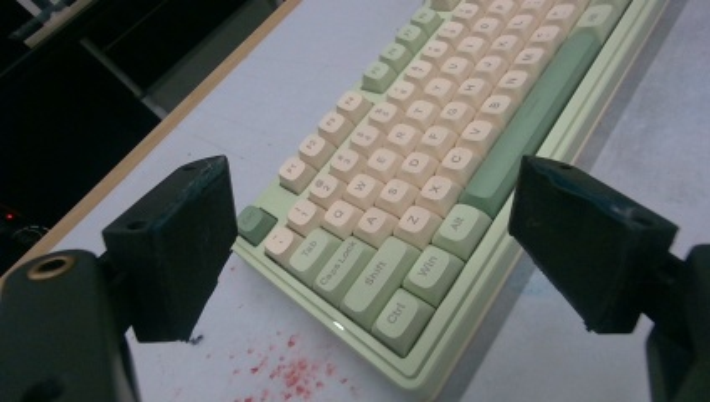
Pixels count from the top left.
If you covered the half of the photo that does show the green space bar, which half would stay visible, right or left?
left
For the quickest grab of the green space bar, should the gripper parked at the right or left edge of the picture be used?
right
